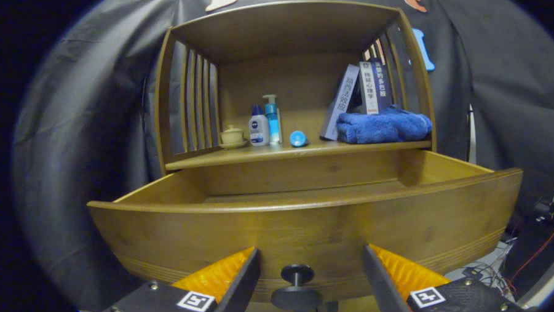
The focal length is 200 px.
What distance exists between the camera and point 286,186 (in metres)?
0.454

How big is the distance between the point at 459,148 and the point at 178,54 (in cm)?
145.7

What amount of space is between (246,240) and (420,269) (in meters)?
0.131

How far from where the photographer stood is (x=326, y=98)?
2.201 feet

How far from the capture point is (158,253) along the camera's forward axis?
0.553ft

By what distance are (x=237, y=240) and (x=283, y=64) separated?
2.305 ft

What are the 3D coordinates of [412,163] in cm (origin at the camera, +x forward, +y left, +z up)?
(34.9, -27.9, -1.2)

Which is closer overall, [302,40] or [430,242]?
[430,242]

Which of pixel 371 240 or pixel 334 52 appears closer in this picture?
pixel 371 240

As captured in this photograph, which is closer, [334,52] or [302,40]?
[302,40]

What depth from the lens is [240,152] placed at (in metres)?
0.447

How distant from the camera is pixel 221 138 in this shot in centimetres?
68.4

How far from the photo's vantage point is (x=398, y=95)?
0.420m

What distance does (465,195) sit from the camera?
121 mm

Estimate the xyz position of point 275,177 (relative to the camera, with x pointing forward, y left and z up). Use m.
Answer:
(0.455, 0.003, -0.055)

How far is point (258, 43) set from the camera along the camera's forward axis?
0.541 m

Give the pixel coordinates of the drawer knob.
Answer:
(296, 291)

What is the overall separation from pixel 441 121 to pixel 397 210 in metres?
0.884
